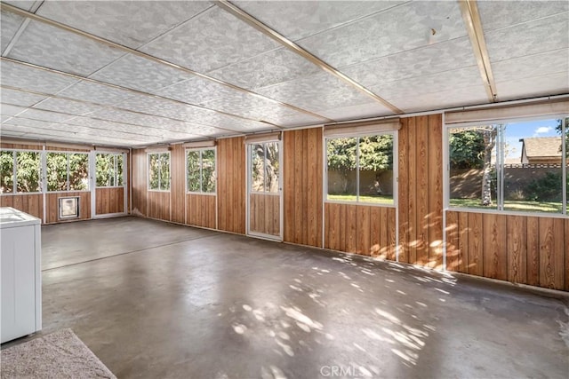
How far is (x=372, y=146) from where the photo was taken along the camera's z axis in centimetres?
614

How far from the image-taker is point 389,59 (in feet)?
7.73

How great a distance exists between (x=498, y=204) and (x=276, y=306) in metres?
3.24

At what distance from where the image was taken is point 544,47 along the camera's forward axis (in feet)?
7.16

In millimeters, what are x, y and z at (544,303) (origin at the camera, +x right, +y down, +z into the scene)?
(2843, 1254, 3150)

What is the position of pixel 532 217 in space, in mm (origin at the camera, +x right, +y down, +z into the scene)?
(3109, 345, 3605)

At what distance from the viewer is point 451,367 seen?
2.09 meters

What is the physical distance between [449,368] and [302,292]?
5.46 ft

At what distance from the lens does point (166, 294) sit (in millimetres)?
3346

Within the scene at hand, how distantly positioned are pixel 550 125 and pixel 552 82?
38.0 inches

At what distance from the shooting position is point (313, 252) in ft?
17.2

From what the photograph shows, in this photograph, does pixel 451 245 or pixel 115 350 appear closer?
pixel 115 350

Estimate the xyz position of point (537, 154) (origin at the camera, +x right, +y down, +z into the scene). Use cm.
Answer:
(342, -47, 390)

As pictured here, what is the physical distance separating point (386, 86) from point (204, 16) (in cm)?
209

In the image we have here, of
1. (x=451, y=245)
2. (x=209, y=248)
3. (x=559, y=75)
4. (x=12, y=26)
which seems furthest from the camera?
(x=209, y=248)

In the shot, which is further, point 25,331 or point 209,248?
point 209,248

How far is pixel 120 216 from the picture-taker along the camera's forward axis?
31.8ft

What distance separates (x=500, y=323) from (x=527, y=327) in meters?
0.22

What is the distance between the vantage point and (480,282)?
3787 mm

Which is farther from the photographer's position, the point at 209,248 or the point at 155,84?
the point at 209,248

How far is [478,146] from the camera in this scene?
13.7ft

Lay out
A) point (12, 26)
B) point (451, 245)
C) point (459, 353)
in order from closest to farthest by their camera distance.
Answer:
point (12, 26) → point (459, 353) → point (451, 245)

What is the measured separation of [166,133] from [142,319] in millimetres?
4772
